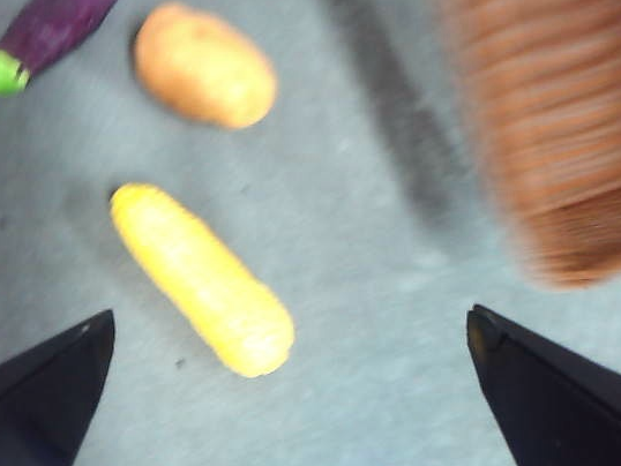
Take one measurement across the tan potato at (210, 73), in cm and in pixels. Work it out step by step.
Real span ≈ 9.4 cm
Edges: (140, 27), (268, 112)
Span in pixels = √((268 − 140)² + (112 − 27)²) = 154 px
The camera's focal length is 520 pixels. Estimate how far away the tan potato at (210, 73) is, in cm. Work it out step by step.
Depth = focal length × real span / span in pixels = 520 × 9.4 / 154 = 31.7 cm
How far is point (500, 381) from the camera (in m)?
0.116
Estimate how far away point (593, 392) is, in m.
0.088
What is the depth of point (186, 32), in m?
0.315
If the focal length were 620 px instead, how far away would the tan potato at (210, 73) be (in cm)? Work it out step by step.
Depth = focal length × real span / span in pixels = 620 × 9.4 / 154 = 37.8 cm
